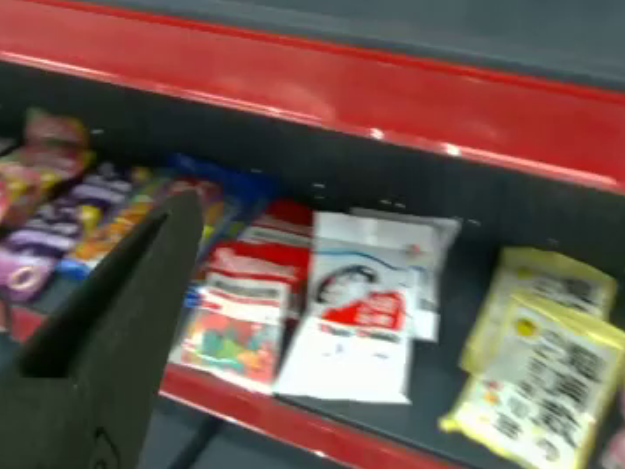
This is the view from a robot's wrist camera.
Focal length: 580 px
d_depth(pixel x=560, y=345, pixel x=179, y=27): 28 cm
d_depth(pixel x=413, y=295, pixel x=480, y=143): 37 cm
d_depth(pixel x=288, y=9, pixel x=541, y=165): 4 cm
distance camera to pixel x=100, y=21: 33 cm
pixel x=541, y=165–pixel x=480, y=143 distance: 3 cm
